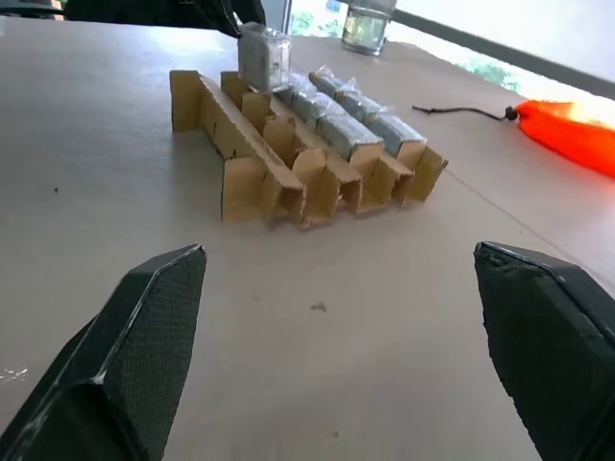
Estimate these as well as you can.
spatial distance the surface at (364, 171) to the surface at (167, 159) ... 15.3 centimeters
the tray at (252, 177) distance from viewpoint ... 23.3 centimeters
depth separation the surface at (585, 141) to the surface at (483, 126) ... 6.8 centimeters
